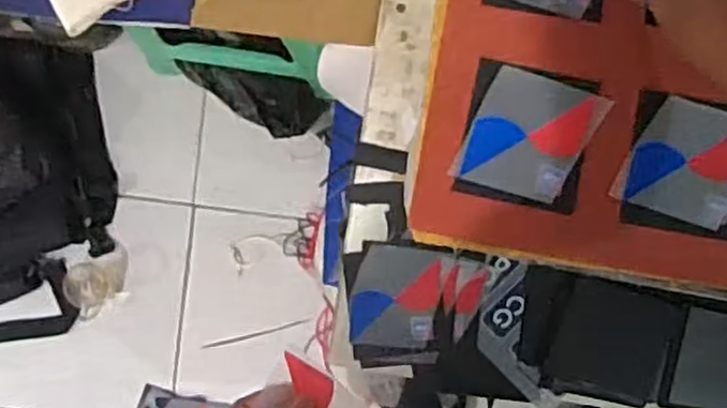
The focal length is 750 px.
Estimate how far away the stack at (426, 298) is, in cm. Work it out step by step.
Opposite edges: (346, 280), (490, 280)
True span ≈ 13.5 cm
Span in the image = 490 - 346 = 144 px
Depth = focal length · true span / span in the image = 750 · 13.5 / 144 = 70.3 cm
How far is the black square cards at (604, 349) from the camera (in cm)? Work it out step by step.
Opposite edges: (630, 287), (596, 399)
True span ≈ 10.9 cm
Span in the image = √((630 - 596)² + (399 - 287)²) = 117 px
Depth = focal length · true span / span in the image = 750 · 10.9 / 117 = 69.9 cm
